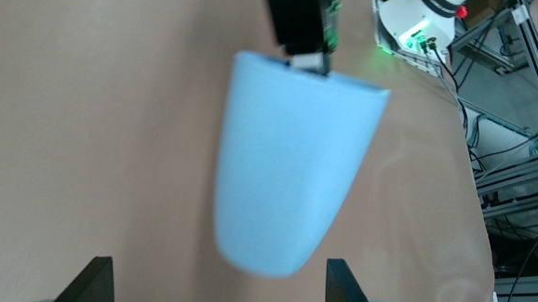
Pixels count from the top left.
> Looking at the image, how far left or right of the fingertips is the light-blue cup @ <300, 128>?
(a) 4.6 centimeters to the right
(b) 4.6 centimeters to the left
a
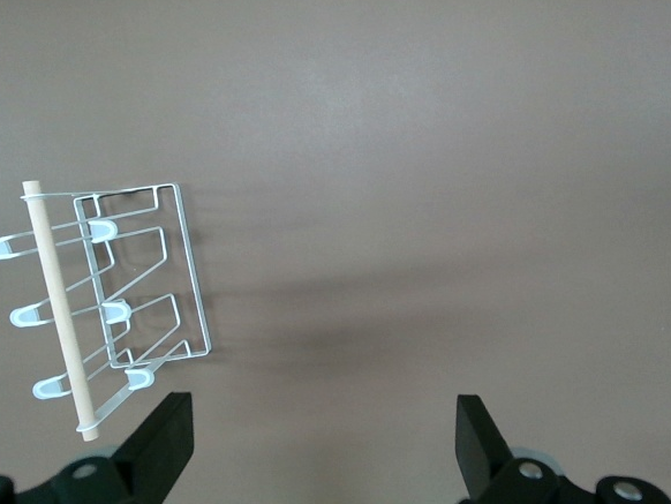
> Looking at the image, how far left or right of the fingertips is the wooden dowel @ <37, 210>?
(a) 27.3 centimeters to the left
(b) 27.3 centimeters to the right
a
